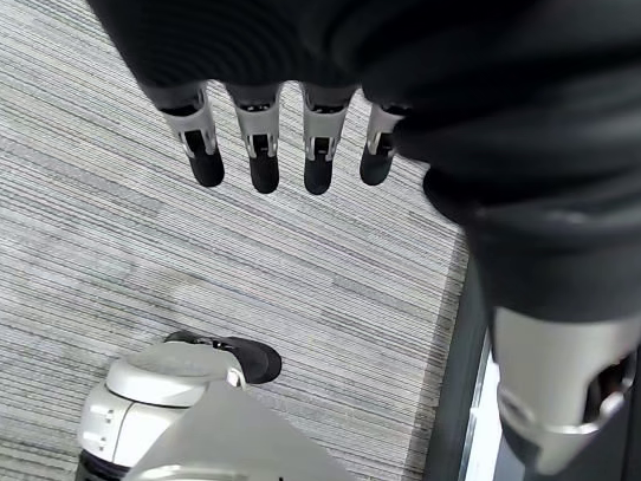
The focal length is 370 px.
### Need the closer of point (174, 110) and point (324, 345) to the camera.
point (174, 110)

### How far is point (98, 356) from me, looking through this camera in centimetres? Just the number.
54

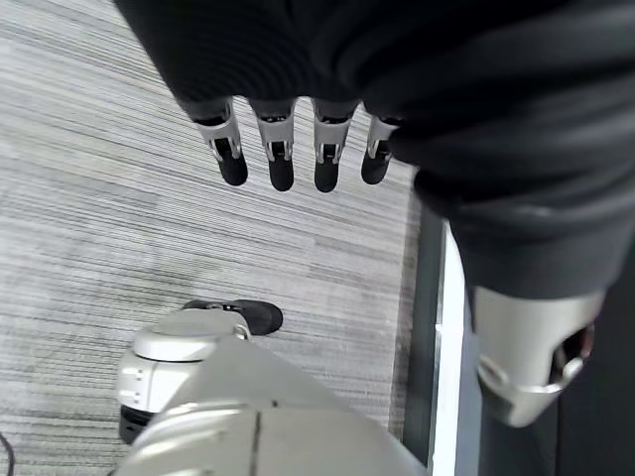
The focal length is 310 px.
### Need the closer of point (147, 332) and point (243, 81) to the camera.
point (243, 81)

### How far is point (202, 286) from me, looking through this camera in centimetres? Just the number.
60

